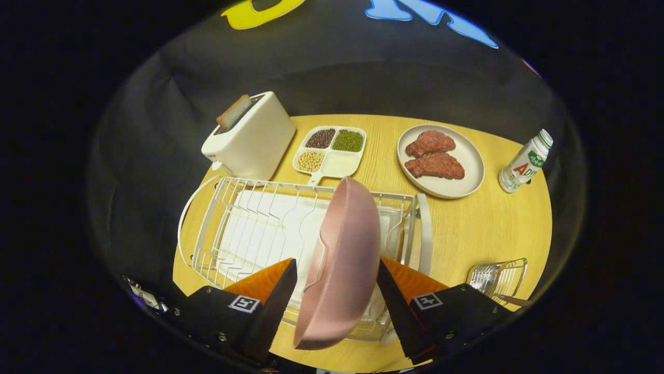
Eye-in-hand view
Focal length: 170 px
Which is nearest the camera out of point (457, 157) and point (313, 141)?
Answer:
point (457, 157)
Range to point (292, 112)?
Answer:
53.9 centimetres
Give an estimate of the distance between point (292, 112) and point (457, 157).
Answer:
55.0 centimetres
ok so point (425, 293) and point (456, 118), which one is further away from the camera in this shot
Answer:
point (456, 118)
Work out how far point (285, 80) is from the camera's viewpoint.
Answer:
41.0 centimetres
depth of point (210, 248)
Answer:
33.5 centimetres
